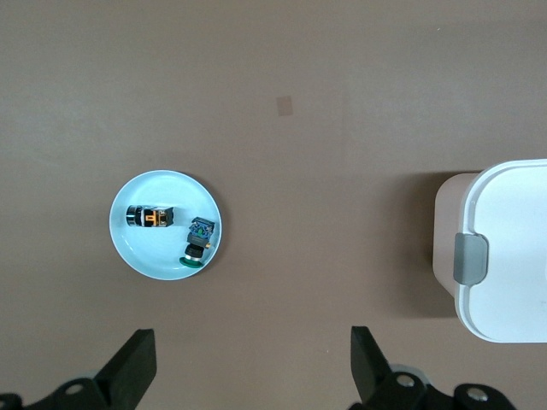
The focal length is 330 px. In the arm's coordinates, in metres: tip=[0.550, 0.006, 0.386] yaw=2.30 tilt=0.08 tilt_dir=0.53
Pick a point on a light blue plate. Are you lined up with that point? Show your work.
Light blue plate: at (152, 251)
Going straight down, the gripper lands at: (273, 205)
Error right in the picture ≈ -0.208 m
Error up in the picture ≈ -0.074 m
Picture right, in the arm's axes = (cos(yaw), sin(yaw)) = (cos(2.30), sin(2.30)) = (-0.666, 0.746)
Picture up, in the arm's axes = (-sin(yaw), cos(yaw)) = (-0.746, -0.666)
Move = error right × picture right + error up × picture up = -0.208 × (-0.666, 0.746) + (-0.074) × (-0.746, -0.666) = (0.194, -0.106) m
Goal = tip + move = (0.550, 0.006) + (0.194, -0.106) = (0.744, -0.100) m
Distance to move = √(0.194² + (-0.106)²) = 0.221 m
Lined up (within 0.02 m)? 0.221 ≥ 0.02, so no
